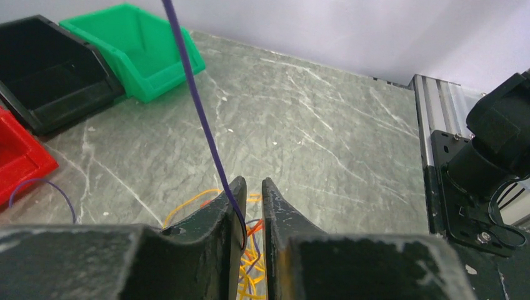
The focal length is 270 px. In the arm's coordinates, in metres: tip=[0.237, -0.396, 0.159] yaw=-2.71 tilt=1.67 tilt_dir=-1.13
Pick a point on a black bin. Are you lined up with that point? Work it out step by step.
Black bin: at (59, 82)
Going straight down, the gripper lands at: (242, 280)
Error right in the picture ≈ -0.305 m
Error up in the picture ≈ 0.276 m
Picture right, in the arm's axes = (cos(yaw), sin(yaw)) = (cos(-2.71), sin(-2.71)) = (-0.908, -0.418)
Picture up, in the arm's axes = (-sin(yaw), cos(yaw)) = (0.418, -0.908)
Move = error right · picture right + error up · picture up = -0.305 · (-0.908, -0.418) + 0.276 · (0.418, -0.908) = (0.392, -0.123) m
Goal = tip + move = (0.237, -0.396) + (0.392, -0.123) = (0.629, -0.519) m
Length of the move = √(0.392² + (-0.123)²) = 0.411 m
Lined up (within 0.02 m)? 0.411 ≥ 0.02, so no
